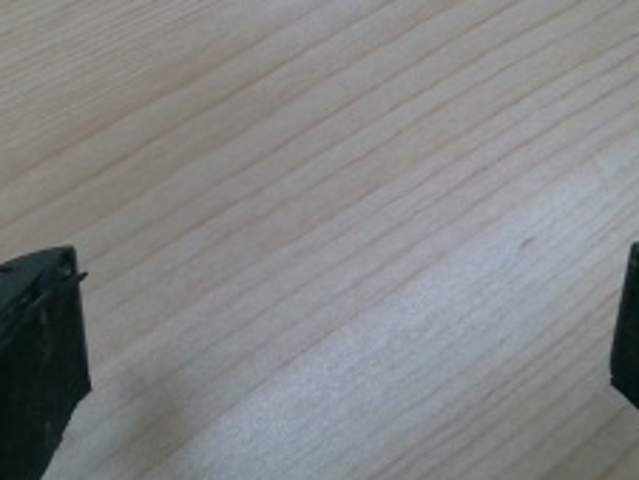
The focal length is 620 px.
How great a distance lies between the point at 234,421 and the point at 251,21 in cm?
10.4

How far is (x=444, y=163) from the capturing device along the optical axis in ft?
0.469

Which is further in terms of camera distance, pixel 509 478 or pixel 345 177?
pixel 345 177

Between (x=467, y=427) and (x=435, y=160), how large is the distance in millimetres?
59

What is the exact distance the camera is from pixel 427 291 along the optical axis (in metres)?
0.129

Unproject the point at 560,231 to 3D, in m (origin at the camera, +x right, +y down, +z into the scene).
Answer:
(0.051, -0.002, 0.135)

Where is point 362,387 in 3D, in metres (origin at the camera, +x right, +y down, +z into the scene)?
(0.008, 0.029, 0.120)

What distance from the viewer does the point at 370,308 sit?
5.02 inches

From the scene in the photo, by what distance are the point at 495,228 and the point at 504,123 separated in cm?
2.8

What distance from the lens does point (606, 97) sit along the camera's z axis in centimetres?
15.0

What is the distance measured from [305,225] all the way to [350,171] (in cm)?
1.7

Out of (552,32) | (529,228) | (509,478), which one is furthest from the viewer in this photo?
(552,32)

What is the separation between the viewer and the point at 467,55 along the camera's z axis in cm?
15.7

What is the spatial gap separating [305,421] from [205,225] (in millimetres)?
48

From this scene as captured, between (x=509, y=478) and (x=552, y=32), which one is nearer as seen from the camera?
(x=509, y=478)

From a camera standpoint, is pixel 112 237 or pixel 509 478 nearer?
pixel 509 478

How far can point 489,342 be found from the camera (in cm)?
12.4

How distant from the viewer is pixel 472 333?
0.410 ft

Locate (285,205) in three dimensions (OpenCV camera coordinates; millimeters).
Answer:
(-8, -8, 138)

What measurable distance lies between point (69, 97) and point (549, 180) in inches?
4.63

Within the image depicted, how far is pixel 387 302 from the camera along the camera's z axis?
12.8 cm

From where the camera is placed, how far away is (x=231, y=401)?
4.69 inches

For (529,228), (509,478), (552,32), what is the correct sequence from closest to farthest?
(509,478) → (529,228) → (552,32)
